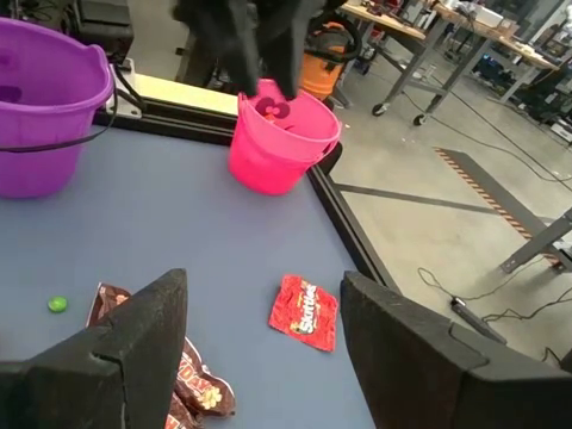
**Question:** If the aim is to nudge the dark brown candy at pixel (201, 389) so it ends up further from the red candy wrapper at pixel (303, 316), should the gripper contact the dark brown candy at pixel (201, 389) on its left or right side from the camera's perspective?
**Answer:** Right.

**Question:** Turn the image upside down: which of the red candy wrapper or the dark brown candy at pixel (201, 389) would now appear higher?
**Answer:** The dark brown candy.

